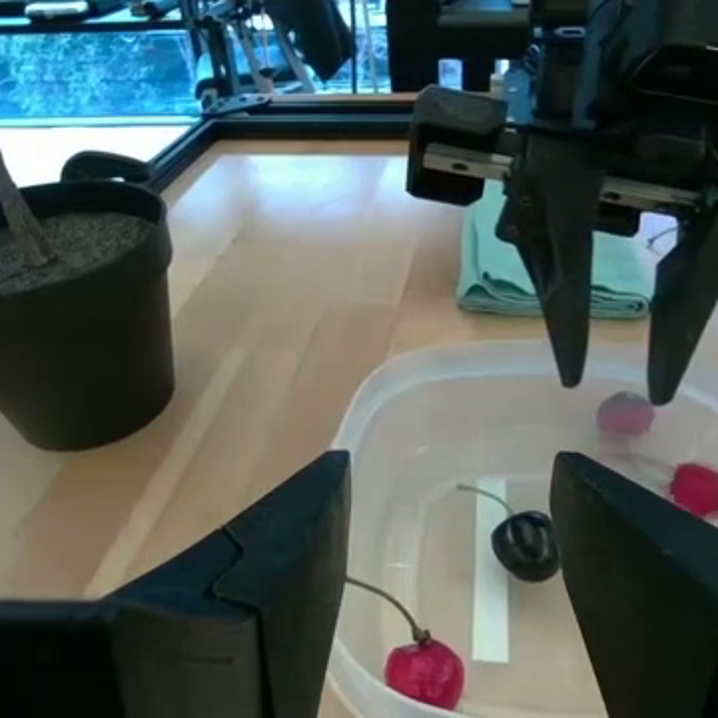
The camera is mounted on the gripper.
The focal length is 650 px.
If one arm comes in from the left edge of the photo and another from the right, which arm is nearer to the black pot at (60, 346), right or left?
Answer:
left
To approach the red cherry at (699, 485), should a gripper at the image's centre head left or right in the picture?
Answer:
right
After a pan to centre the red cherry at (699, 485) that goes twice as far as needed, on which side of centre does the red cherry at (699, 485) end up, left or right?
Answer:
left
